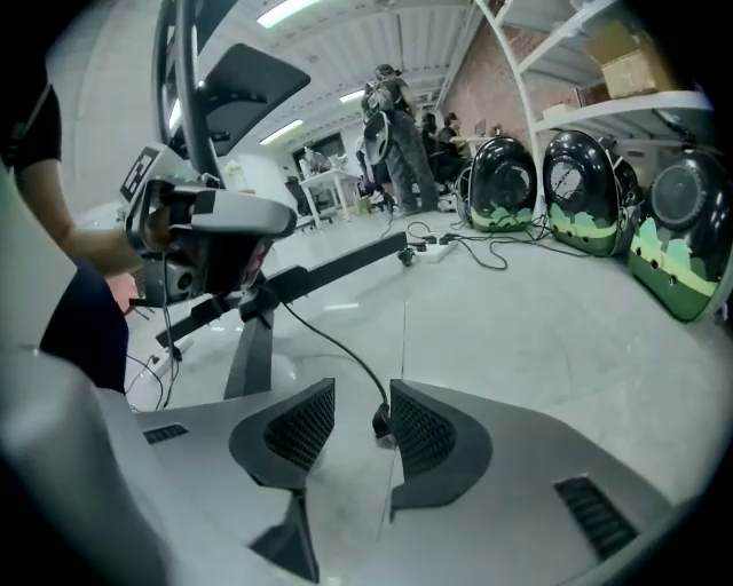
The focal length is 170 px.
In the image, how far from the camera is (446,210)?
1333 mm

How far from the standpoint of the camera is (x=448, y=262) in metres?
0.52

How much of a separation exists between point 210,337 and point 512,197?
1216mm

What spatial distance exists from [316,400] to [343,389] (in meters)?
0.18

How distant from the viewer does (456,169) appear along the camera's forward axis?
1759 millimetres

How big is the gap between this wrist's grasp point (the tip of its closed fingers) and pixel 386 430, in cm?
11.6

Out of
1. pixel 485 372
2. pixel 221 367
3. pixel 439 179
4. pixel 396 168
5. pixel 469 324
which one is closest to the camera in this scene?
pixel 485 372

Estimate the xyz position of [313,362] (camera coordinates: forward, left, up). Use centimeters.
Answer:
(29.7, 9.2, -12.9)

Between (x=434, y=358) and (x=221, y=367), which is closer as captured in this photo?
(x=434, y=358)

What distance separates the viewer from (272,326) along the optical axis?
0.28 meters

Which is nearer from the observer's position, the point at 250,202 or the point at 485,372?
the point at 250,202

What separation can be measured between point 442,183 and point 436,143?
1.773 ft

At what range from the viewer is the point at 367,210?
3.02 metres

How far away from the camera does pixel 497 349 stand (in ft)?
0.75

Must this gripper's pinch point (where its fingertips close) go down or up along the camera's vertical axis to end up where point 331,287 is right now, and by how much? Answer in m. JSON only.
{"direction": "up", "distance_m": 0.062}

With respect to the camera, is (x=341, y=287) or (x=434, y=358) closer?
(x=434, y=358)

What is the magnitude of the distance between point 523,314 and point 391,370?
0.915 ft

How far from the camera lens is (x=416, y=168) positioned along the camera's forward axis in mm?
1356

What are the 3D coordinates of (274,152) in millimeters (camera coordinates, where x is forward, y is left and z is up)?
(3896, 2561, 3950)

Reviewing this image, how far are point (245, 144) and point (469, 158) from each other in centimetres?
491.0

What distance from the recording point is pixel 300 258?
3.775 ft

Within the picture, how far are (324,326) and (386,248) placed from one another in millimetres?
270

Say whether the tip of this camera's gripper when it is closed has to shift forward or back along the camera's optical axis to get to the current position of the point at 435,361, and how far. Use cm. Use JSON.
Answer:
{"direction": "forward", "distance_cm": 13.9}

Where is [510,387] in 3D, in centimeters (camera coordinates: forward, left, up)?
(17.3, -19.3, -12.8)

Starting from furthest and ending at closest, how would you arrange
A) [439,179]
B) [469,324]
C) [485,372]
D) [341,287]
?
[439,179] > [341,287] > [469,324] > [485,372]

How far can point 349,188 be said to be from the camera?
313.0 cm

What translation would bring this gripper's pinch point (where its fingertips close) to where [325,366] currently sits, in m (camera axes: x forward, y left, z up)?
(0.176, 0.058, -0.078)
